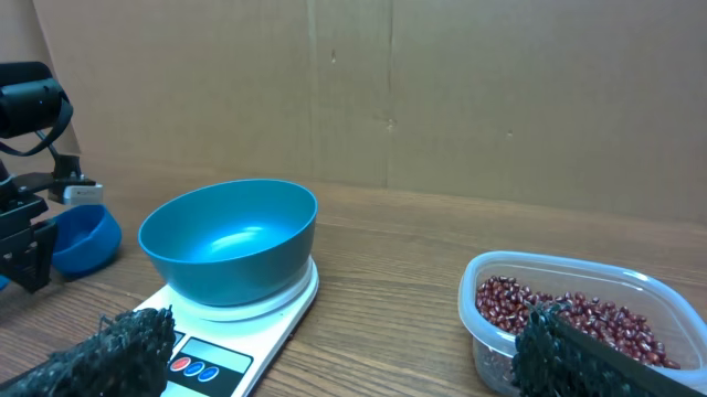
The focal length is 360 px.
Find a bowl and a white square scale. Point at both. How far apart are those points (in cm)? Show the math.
Bowl: pixel (227, 237), depth ≈ 42.0 cm
White square scale: pixel (232, 338), depth ≈ 31.1 cm
Difference across the image ≈ 8.6 cm
Depth difference = 42.0 - 31.1 = 10.9 cm
Total distance = √(difference across the image² + depth difference²) = √(8.6² + 10.9²) = 13.9 cm
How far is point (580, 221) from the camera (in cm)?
52.9
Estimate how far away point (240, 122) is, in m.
0.72
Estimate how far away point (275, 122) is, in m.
0.69
